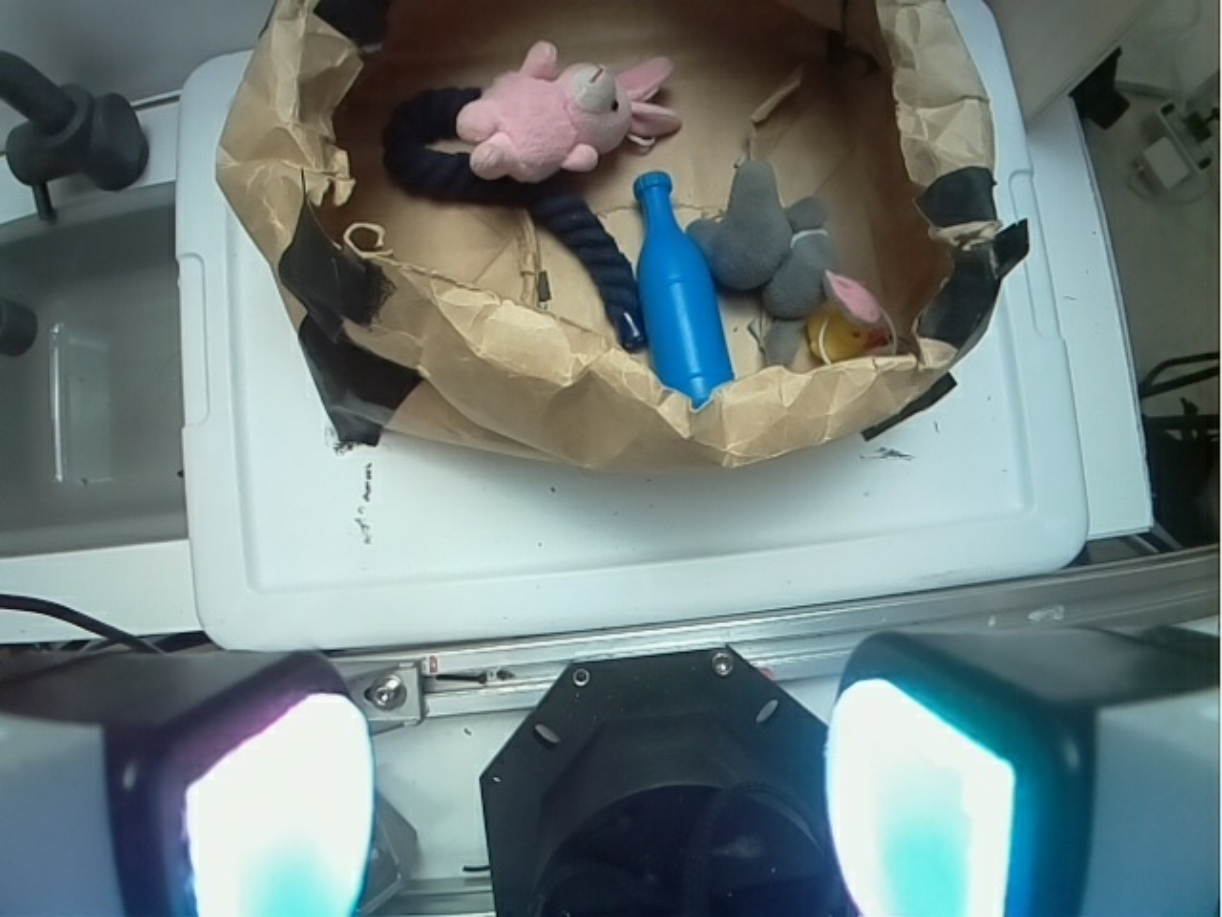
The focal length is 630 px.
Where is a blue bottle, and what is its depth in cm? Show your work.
Pixel: (673, 272)
Endpoints: (639, 297), (712, 282)
Span in pixels = sqrt((712 - 639)^2 + (297 - 282)^2) = 75 px
Physical span: about 3.1 cm
Depth = focal length * physical span / span in pixels = 630 * 3.1 / 75 = 26.0 cm
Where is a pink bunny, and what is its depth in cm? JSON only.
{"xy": [545, 119], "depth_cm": 25.4}
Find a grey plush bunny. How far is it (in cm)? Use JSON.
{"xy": [795, 239], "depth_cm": 25.5}
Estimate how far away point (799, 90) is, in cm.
28.3
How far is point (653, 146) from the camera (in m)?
0.28
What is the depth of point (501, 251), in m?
0.29
